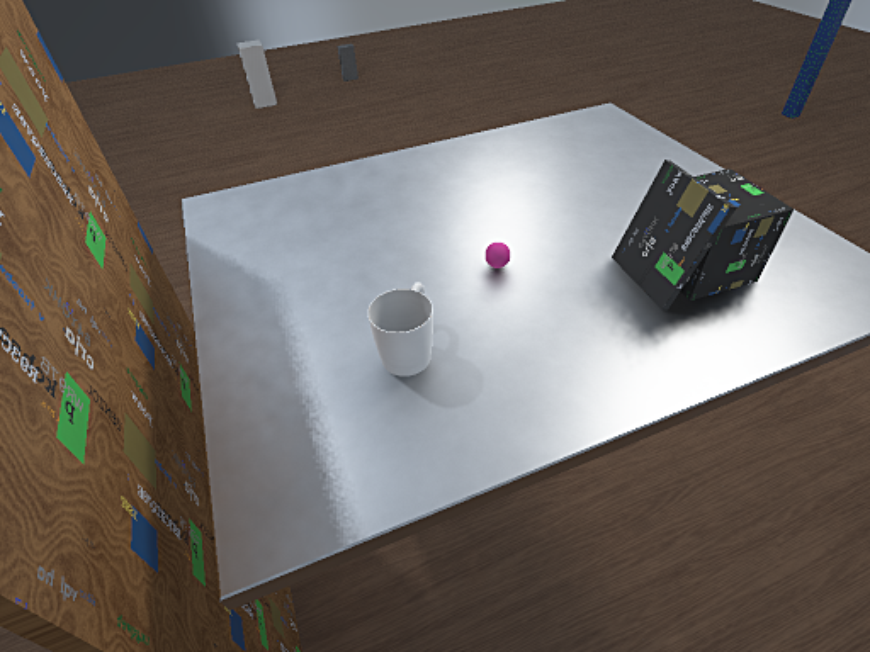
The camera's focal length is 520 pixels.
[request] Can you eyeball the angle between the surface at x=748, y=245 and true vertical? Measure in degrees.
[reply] around 0 deg
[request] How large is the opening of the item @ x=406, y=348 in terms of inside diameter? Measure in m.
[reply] around 0.07 m
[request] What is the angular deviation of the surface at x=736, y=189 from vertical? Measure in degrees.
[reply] around 90 deg
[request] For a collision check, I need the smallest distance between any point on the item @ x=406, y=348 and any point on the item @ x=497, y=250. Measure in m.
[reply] around 0.13 m
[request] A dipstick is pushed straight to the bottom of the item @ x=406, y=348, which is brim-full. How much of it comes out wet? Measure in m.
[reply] around 0.07 m
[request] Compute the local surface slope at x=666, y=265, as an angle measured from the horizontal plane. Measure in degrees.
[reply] around 72 deg
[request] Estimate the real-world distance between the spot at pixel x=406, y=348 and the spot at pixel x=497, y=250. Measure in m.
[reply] around 0.23 m
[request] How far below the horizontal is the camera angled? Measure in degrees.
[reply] around 45 deg
